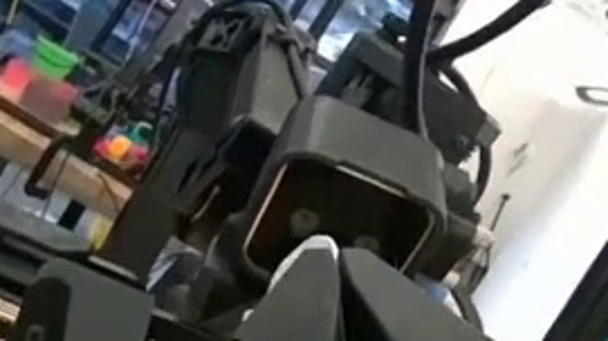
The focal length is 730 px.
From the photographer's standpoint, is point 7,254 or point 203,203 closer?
point 7,254

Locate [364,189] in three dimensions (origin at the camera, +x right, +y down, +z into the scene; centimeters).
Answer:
(1.6, 0.5, 19.1)

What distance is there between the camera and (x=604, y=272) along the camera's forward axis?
2.011 ft

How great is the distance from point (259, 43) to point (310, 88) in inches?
1.69

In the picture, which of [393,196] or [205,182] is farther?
[205,182]

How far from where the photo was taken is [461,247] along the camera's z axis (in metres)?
0.208

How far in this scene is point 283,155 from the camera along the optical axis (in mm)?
191

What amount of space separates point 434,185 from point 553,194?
4.499 metres

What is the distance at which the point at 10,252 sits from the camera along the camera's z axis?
18.7 cm

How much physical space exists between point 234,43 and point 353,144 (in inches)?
11.77

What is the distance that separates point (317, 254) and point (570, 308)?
1.887ft

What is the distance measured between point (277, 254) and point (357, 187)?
0.031m

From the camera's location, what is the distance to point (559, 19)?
478.4 centimetres

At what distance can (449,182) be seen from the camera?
0.686ft

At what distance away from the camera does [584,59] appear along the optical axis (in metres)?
4.541

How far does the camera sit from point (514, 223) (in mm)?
4612

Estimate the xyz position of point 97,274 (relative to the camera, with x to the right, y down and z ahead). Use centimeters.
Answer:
(-4.9, 2.5, 17.1)

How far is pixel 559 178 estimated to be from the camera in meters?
4.442

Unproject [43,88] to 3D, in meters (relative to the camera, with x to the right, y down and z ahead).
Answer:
(-0.844, -0.265, 2.315)

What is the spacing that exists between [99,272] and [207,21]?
0.375 metres
